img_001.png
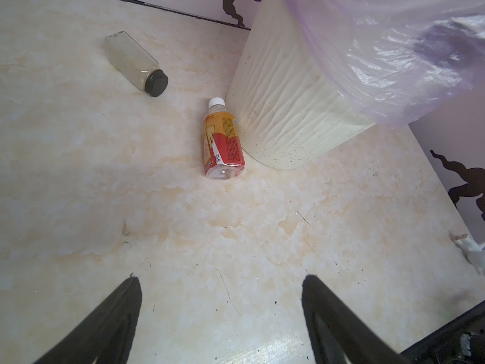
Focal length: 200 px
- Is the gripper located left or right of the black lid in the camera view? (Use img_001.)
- Right
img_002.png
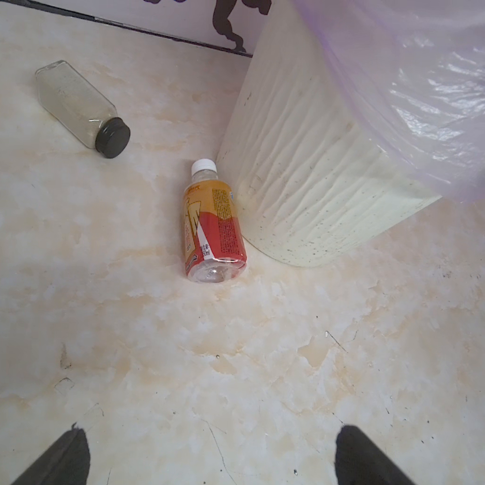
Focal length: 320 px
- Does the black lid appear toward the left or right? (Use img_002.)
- Left
